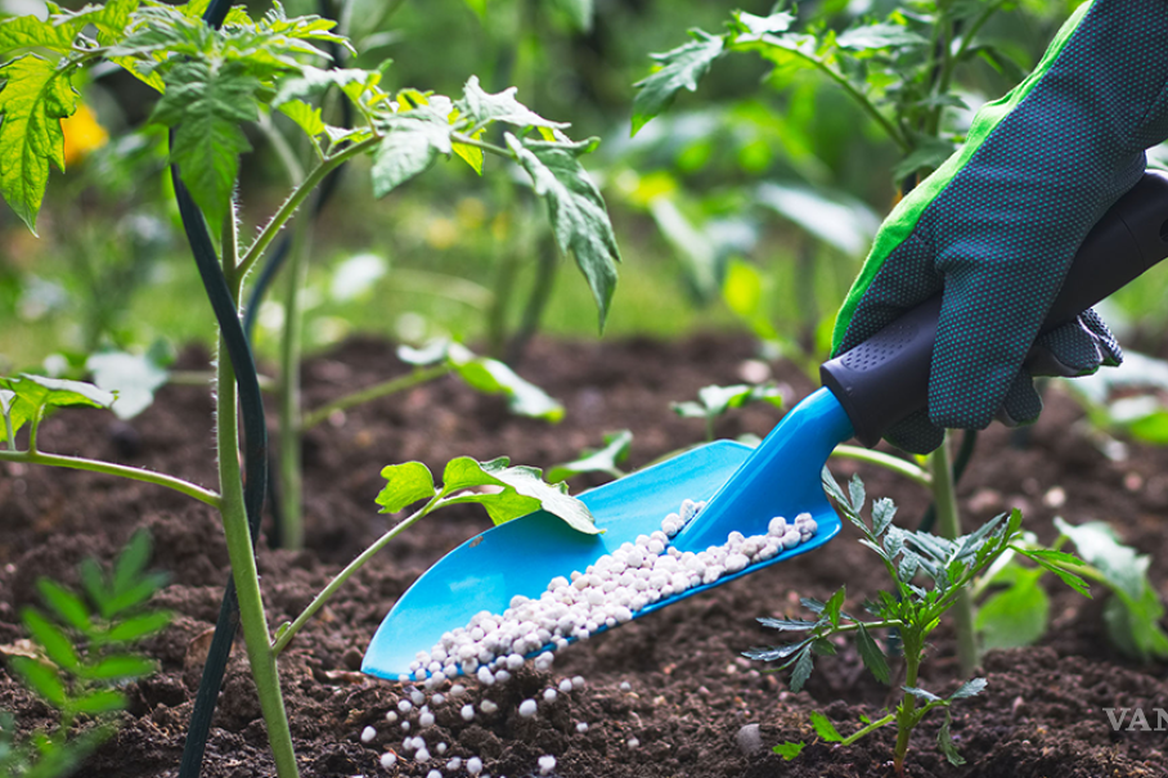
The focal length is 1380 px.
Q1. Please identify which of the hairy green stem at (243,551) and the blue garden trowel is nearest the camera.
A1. the hairy green stem

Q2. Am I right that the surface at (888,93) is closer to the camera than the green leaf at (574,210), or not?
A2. no

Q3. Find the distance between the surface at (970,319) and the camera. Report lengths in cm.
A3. approximately 45.3cm

